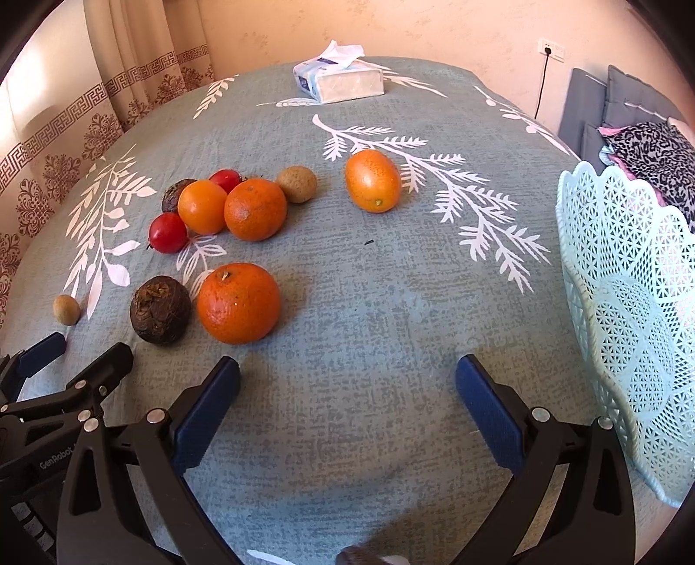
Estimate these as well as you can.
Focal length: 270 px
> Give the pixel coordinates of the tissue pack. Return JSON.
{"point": [339, 78]}
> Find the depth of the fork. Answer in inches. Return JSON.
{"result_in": null}
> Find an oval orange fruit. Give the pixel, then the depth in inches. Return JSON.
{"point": [372, 181], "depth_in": 5.7}
